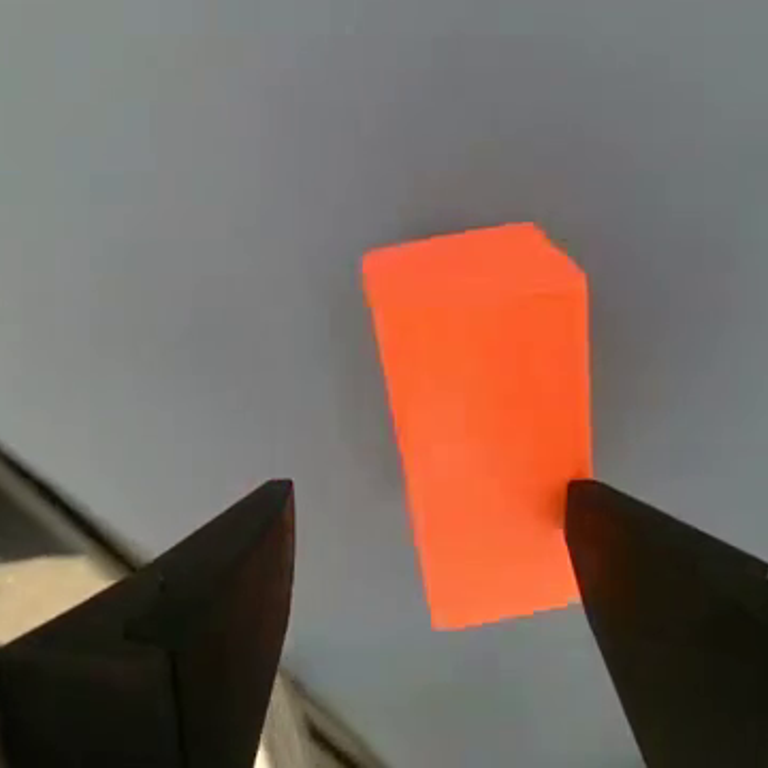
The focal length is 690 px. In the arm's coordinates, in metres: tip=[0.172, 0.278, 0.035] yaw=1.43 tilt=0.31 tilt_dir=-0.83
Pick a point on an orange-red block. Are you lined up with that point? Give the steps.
Orange-red block: pixel (485, 417)
Where the gripper would land: (431, 503)
Gap right in the picture: about 0.007 m
Gap up in the picture: about 0.015 m
Picture right, in the arm's axes = (cos(yaw), sin(yaw)) = (cos(1.43), sin(1.43)) = (0.140, 0.990)
Picture up, in the arm's axes = (-sin(yaw), cos(yaw)) = (-0.990, 0.140)
Move = gap right * picture right + gap up * picture up = 0.007 * (0.140, 0.990) + 0.015 * (-0.990, 0.140) = (-0.014, 0.009) m
New position = tip + move = (0.172, 0.278) + (-0.014, 0.009) = (0.158, 0.287) m
Length of the move = sqrt((-0.014)^2 + 0.009^2) = 0.017 m
Lined up (within 0.02 m)? 0.017 < 0.02, so yes
